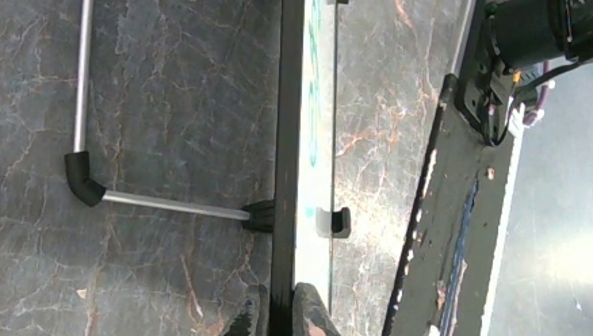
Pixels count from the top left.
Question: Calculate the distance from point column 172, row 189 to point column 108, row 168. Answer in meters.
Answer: 0.036 meters

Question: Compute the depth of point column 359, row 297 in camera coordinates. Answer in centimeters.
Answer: 39.0 centimeters

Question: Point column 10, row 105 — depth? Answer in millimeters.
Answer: 251 millimeters

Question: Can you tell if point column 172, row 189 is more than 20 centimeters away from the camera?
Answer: Yes

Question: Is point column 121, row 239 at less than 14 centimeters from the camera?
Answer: No

